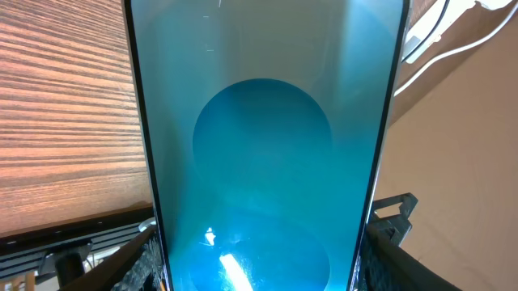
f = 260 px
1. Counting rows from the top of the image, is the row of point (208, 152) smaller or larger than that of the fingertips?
Smaller.
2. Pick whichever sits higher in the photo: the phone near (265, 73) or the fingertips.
The phone near (265, 73).
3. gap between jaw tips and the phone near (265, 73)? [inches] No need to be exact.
2 in.
